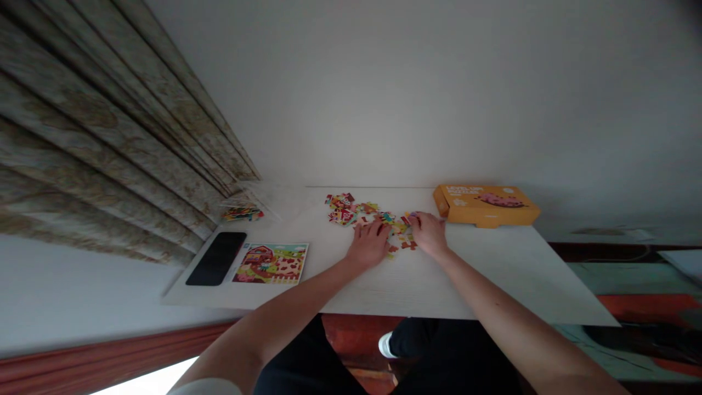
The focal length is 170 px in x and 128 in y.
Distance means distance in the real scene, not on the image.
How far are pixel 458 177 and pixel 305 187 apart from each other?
0.554 m

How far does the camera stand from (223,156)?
473mm

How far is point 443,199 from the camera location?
0.498 meters

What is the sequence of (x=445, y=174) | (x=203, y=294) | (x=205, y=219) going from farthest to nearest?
(x=445, y=174) → (x=205, y=219) → (x=203, y=294)

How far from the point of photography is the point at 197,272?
1.370ft

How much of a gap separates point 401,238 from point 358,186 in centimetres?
26.8

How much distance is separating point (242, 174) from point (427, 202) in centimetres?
63.4

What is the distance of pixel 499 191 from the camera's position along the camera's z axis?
0.510 meters

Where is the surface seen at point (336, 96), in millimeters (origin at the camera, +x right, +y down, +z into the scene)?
(-39, -477, 600)

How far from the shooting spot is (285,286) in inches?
14.91

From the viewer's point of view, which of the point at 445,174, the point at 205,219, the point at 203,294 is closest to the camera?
the point at 203,294

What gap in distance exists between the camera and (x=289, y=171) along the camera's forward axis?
1.962 feet

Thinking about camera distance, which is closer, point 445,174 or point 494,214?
point 494,214

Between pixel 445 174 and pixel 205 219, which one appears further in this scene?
pixel 445 174

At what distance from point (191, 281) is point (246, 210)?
0.245 m

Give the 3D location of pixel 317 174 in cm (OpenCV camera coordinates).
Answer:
(-10.6, -11.2, 60.3)

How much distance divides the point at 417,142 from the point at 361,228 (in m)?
0.455

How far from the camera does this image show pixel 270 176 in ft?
1.949

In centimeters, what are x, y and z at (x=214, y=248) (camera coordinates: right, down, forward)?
(-36.3, 18.0, 46.2)

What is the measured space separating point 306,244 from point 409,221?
0.288 m

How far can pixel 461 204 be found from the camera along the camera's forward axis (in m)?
0.467

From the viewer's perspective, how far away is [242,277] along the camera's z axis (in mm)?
397

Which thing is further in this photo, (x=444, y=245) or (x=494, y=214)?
(x=494, y=214)
